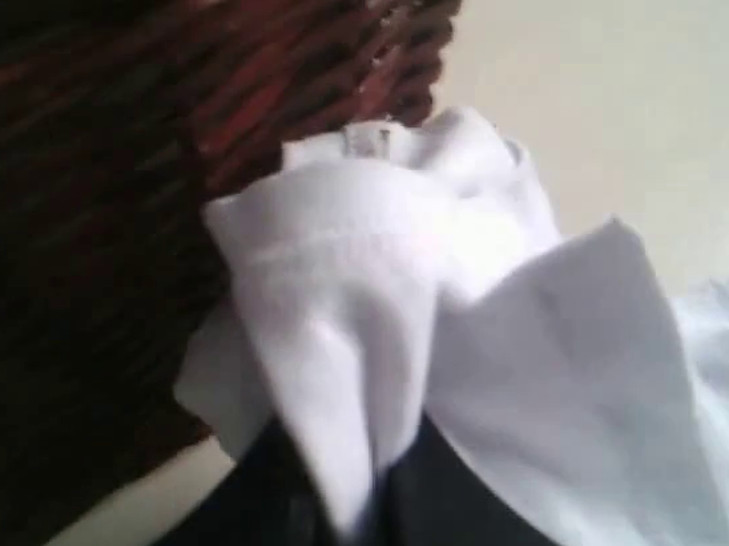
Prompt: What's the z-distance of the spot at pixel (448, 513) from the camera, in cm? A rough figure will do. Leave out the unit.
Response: 7

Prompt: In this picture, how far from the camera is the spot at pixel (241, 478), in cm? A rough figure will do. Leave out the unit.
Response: 8

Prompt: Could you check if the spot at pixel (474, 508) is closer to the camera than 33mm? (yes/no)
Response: No

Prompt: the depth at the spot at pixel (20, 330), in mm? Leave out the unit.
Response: 143

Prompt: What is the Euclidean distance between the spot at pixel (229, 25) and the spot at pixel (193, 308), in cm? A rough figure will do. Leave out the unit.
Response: 9

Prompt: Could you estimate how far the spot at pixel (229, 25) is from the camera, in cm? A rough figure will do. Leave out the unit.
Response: 11

